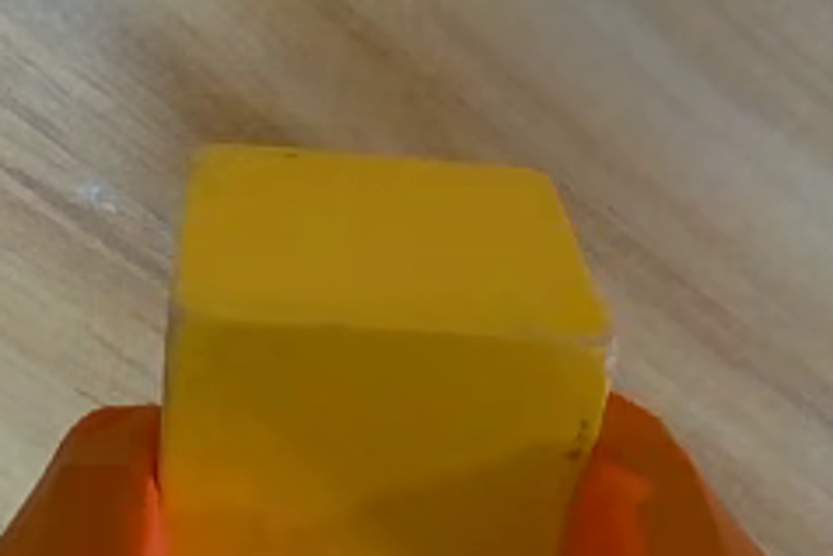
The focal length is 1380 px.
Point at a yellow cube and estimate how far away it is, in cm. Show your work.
Location: (386, 344)
Opposite edges: (164, 403), (594, 433)
Apparent size = sqrt((594 - 164)**2 + (433 - 403)**2) = 431 px
Actual size ~ 3.9 cm
Depth = focal length * actual size / apparent size = 1380 * 3.9 / 431 = 12.5 cm
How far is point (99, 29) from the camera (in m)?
0.16
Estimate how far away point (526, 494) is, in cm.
12.9
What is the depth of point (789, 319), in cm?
18.8
